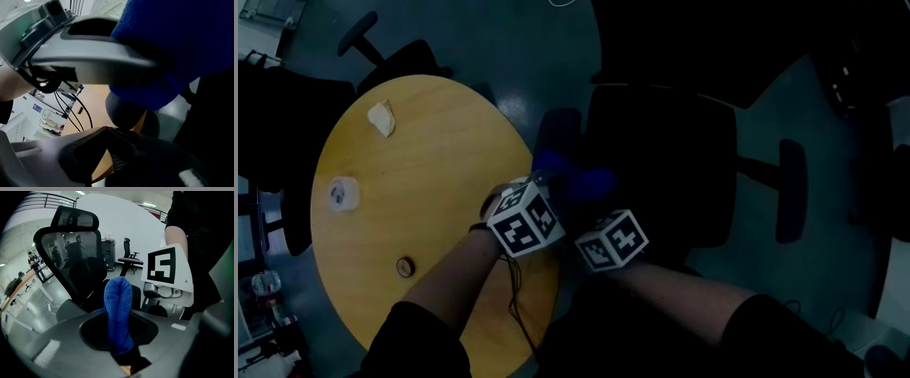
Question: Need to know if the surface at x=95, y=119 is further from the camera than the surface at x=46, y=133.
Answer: No.

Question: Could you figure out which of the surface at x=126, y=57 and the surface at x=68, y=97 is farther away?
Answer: The surface at x=68, y=97.

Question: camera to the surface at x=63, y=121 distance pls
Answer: 3.19 metres.

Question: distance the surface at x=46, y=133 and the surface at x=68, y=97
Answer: 2.24 metres.

